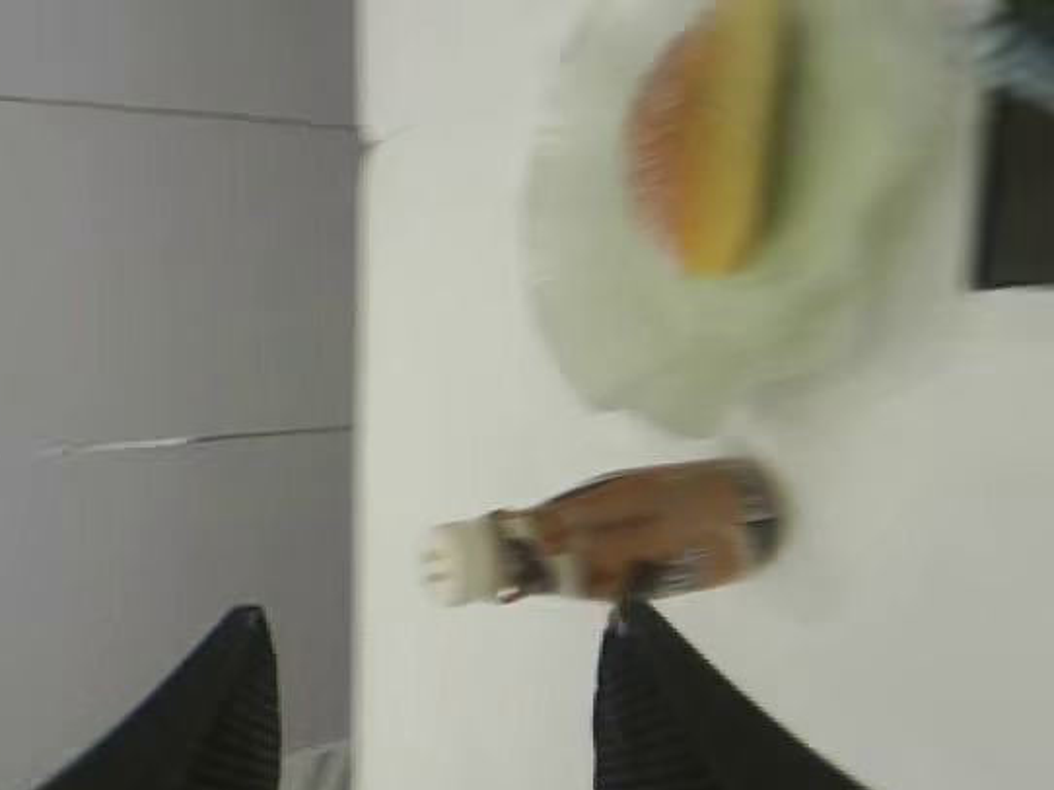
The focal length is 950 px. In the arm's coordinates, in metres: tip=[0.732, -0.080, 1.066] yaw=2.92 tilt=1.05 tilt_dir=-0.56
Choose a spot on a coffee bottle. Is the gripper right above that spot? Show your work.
Coffee bottle: pixel (631, 547)
Spot straight below the gripper: right of the image
Error right in the image ~ -0.178 m
Error up in the image ~ -0.059 m
Image right, in the arm's axes = (cos(yaw), sin(yaw)) = (cos(2.92), sin(2.92)) = (-0.976, 0.220)
Image up, in the arm's axes = (-sin(yaw), cos(yaw)) = (-0.220, -0.976)
Move = error right * image right + error up * image up = -0.178 * (-0.976, 0.220) + (-0.059) * (-0.220, -0.976) = (0.187, 0.018) m
New position = tip + move = (0.732, -0.080) + (0.187, 0.018) = (0.919, -0.062) m
Distance to move = sqrt(0.187**2 + 0.018**2) = 0.188 m
Lined up (within 0.02 m)? 0.188 >= 0.02, so no
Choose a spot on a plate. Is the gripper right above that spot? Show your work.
Plate: pixel (728, 292)
Spot straight below the gripper: right of the image
Error right in the image ~ -0.199 m
Error up in the image ~ 0.045 m
Image right, in the arm's axes = (cos(yaw), sin(yaw)) = (cos(2.92), sin(2.92)) = (-0.976, 0.220)
Image up, in the arm's axes = (-sin(yaw), cos(yaw)) = (-0.220, -0.976)
Move = error right * image right + error up * image up = -0.199 * (-0.976, 0.220) + 0.045 * (-0.220, -0.976) = (0.184, -0.088) m
New position = tip + move = (0.732, -0.080) + (0.184, -0.088) = (0.916, -0.168) m
Distance to move = sqrt(0.184**2 + (-0.088)**2) = 0.204 m
Lined up (within 0.02 m)? 0.204 >= 0.02, so no
